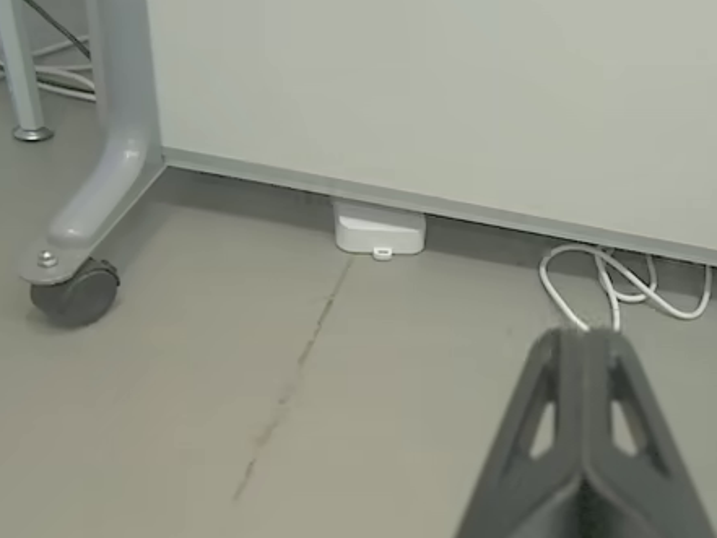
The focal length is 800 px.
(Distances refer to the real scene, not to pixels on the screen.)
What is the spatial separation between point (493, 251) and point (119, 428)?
415 millimetres

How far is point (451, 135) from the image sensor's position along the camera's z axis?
0.791m

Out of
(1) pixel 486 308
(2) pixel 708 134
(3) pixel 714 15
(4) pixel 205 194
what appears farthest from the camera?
(4) pixel 205 194

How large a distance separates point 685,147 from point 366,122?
0.311 m

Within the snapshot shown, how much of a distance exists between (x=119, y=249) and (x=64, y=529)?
31.9 centimetres

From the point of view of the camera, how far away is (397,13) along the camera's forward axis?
732 mm

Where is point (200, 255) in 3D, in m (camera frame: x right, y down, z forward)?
(-0.147, -0.012, 0.865)

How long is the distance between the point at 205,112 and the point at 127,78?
0.070m

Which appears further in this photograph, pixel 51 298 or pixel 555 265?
pixel 555 265

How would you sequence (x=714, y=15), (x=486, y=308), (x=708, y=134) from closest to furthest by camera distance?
(x=714, y=15), (x=708, y=134), (x=486, y=308)

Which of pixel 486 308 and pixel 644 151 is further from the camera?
pixel 486 308

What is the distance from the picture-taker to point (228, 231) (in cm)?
89.8

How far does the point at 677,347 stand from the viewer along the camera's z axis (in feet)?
2.572

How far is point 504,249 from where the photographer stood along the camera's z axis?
0.906 metres

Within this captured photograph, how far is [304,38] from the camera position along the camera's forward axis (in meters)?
0.767

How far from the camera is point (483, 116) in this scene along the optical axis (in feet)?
2.525

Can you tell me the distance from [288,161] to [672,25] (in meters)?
0.397

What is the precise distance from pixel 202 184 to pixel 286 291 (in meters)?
0.204

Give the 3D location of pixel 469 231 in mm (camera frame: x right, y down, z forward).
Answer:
(126, -44, 927)

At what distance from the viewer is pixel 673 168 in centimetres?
75.0

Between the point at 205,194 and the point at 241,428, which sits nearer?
the point at 241,428

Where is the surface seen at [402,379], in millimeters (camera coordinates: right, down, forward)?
(40, 100, 737)

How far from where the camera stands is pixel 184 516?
62.4cm
